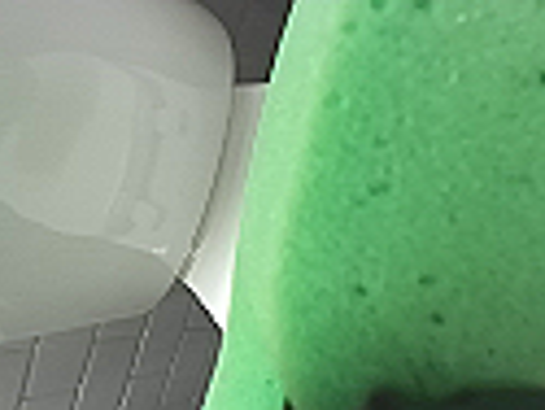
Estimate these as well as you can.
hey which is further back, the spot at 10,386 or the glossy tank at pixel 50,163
spot at 10,386

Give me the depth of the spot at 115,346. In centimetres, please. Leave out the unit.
58.3

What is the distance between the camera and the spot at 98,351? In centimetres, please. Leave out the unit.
56.5

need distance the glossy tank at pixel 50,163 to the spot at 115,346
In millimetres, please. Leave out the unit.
405

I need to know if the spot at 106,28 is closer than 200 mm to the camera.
No

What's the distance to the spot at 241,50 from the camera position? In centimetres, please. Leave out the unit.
54.8

